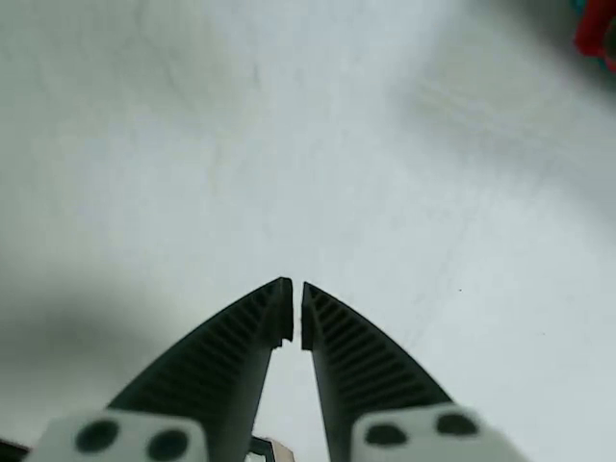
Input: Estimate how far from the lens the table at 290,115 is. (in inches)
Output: It's about 8 inches away.
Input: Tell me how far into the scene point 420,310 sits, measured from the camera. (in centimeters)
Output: Somewhere near 23 centimeters.
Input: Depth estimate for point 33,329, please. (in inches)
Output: I'd say 9 inches.
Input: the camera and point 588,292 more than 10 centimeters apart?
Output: Yep
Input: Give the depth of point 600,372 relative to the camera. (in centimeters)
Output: Around 24 centimeters.
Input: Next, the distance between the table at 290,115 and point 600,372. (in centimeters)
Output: About 22 centimeters apart.
